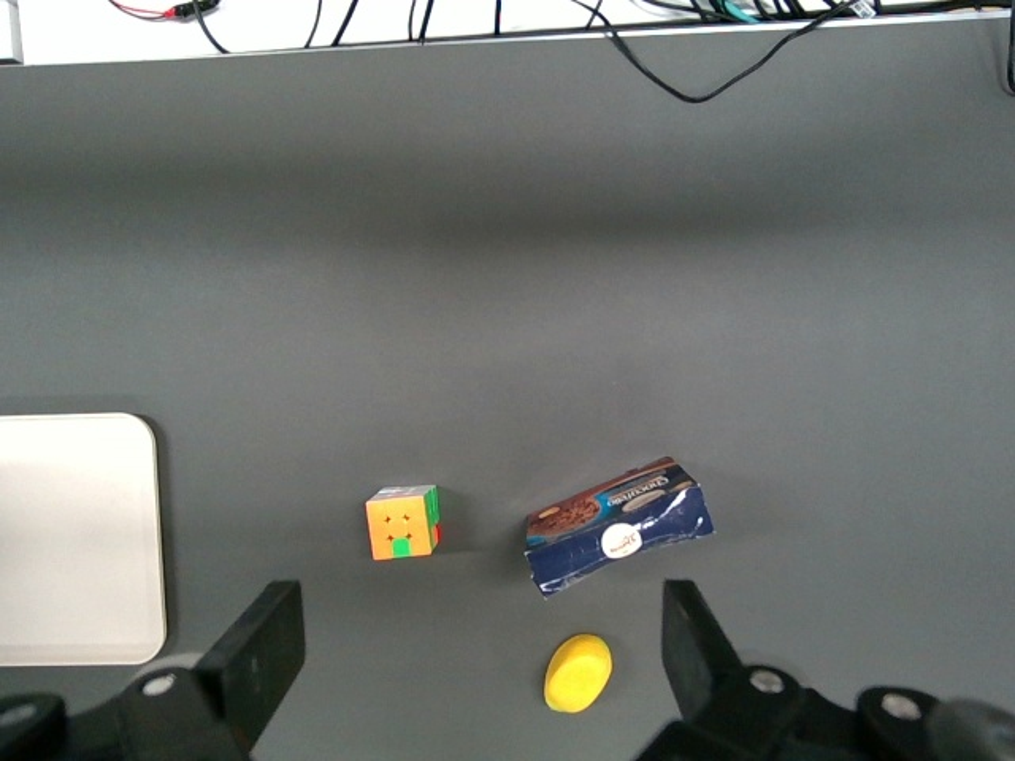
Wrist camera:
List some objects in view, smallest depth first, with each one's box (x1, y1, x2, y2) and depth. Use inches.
- toy puzzle cube: [366, 485, 441, 560]; 22.3 in
- yellow lemon: [544, 634, 612, 713]; 23.8 in

